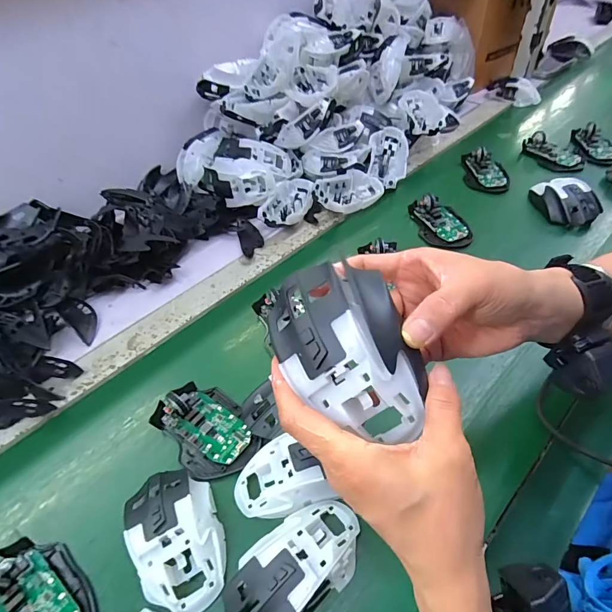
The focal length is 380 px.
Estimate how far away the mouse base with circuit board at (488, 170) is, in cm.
64.4
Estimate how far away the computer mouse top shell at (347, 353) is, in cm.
21.6
